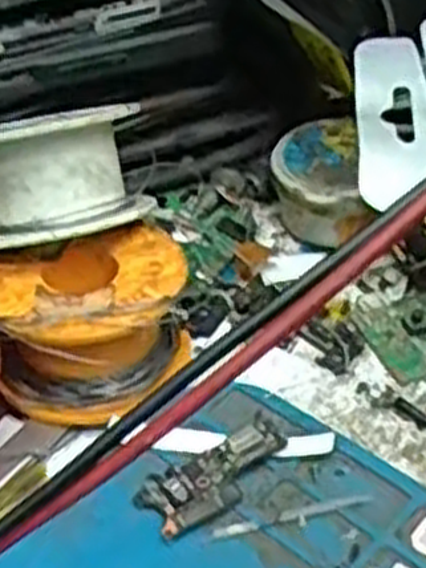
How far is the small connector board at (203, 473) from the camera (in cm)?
24.8
